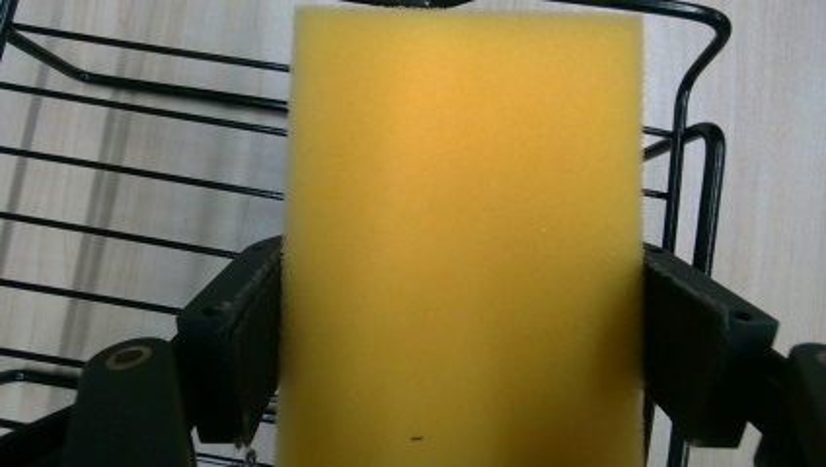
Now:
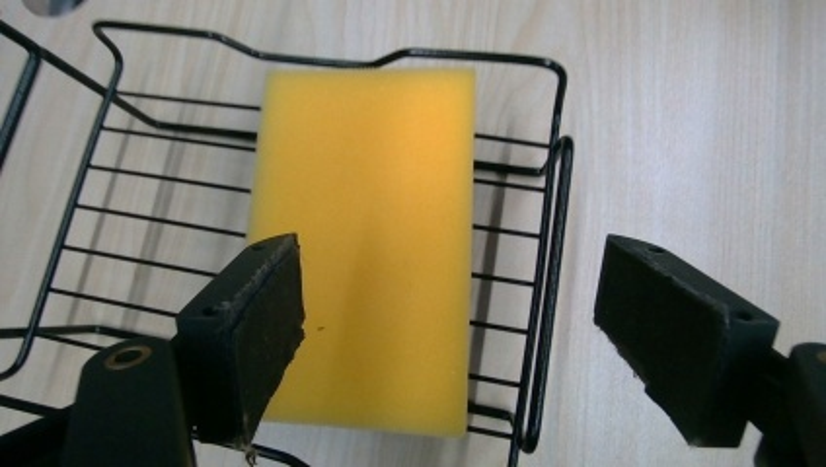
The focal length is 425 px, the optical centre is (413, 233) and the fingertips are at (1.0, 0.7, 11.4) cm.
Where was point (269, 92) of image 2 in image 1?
[299, 38]
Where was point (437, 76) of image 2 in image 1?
[577, 28]
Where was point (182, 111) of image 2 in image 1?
[122, 60]
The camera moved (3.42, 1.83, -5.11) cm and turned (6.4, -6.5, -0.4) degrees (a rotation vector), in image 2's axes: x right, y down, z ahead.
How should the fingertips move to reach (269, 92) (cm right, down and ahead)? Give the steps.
Same point in image 1: (299, 38)
Lens distortion: small
Without the rotation = (299, 38) rotated by (-6.4, 6.5, 0.4) degrees = (354, 96)
Parallax in x = 354 - 269 = 85 px
Pixels from centre = 354 - 413 = -59 px
Depth = (focal length * move right - pixels from centre * move ahead) / parallax = (425 * 3.42 - (-59) * (-5.11)) / 85 = (1453.5 - 301.49) / 85 = 1152.01 / 85 = 13.6 cm
Right of the camera = (x - centre x) * depth / focal length = (269 - 413) * 13.6 / 425 = -4.6 cm
Down from the camera = (y - centre y) * depth / focal length = (92 - 233) * 13.6 / 425 = -4.5 cm
From the fingertips = (right, down, depth) - fingertips = (-4.6, -4.5, 13.6) - (1.0, 0.7, 11.4) = (-5.6, -5.2, 2.2) cm
Is that point where the fingertips would close? no
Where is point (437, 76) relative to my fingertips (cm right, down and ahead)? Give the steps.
Same point in image 1: (577, 28)
Lens distortion: small
Without the rotation = (577, 28) rotated by (-6.4, 6.5, 0.4) degrees = (627, 76)
Parallax in x = 627 - 437 = 190 px
Pixels from centre = 627 - 413 = 214 px
Depth = (focal length * move right - pixels from centre * move ahead) / parallax = (425 * 3.42 - 214 * (-5.11)) / 190 = (1453.5 - (-1093.54)) / 190 = 2547.04 / 190 = 13.4 cm
Right of the camera = (x - centre x) * depth / focal length = (437 - 413) * 13.4 / 425 = 0.8 cm
Down from the camera = (y - centre y) * depth / focal length = (76 - 233) * 13.4 / 425 = -5.0 cm
From the fingertips = (right, down, depth) - fingertips = (0.8, -5.0, 13.4) - (1.0, 0.7, 11.4) = (-0.2, -5.7, 2.0) cm
Is that point where the fingertips would close? no
